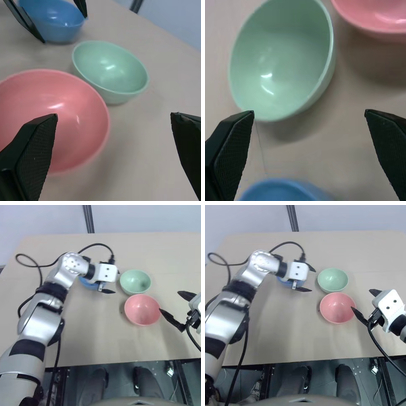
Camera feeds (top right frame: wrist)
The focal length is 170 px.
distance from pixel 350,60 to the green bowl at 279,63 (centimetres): 9.3
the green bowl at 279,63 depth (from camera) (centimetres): 22.3
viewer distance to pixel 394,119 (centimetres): 7.9
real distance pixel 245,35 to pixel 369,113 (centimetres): 18.8
